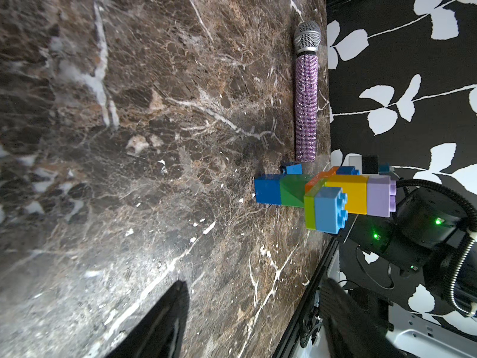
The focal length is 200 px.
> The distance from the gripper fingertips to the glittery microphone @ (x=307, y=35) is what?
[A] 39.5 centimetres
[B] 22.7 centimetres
A
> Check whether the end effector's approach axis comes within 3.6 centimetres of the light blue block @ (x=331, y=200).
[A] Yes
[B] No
B
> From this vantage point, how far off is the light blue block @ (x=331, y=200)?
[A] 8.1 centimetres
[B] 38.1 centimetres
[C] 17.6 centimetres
C
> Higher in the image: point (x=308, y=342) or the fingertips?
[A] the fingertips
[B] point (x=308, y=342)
A
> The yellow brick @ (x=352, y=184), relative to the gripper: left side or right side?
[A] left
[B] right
B
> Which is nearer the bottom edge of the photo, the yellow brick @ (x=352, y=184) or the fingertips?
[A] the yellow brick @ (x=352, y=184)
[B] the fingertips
B
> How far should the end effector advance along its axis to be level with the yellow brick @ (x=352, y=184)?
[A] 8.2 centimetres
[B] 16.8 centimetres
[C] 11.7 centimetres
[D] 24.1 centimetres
C
